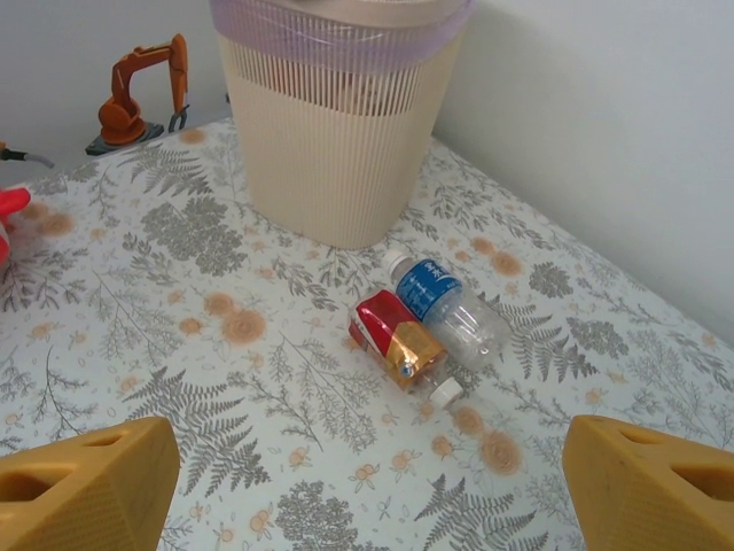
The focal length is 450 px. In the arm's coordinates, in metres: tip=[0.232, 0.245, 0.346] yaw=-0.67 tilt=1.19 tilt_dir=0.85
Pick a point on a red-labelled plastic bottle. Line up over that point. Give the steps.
Red-labelled plastic bottle: pixel (396, 339)
Going straight down, the gripper lands: below the picture
Error right in the picture ≈ 0.057 m
Error up in the picture ≈ 0.206 m
Picture right, in the arm's axes = (cos(yaw), sin(yaw)) = (cos(-0.67), sin(-0.67)) = (0.784, -0.621)
Picture up, in the arm's axes = (-sin(yaw), cos(yaw)) = (0.621, 0.784)
Move = error right · picture right + error up · picture up = 0.057 · (0.784, -0.621) + 0.206 · (0.621, 0.784) = (0.173, 0.126) m
Goal = tip + move = (0.232, 0.245) + (0.173, 0.126) = (0.405, 0.371) m
Length of the move = √(0.173² + 0.126²) = 0.214 m
Lined up before the move (within 0.02 m)? 0.214 ≥ 0.02, so no
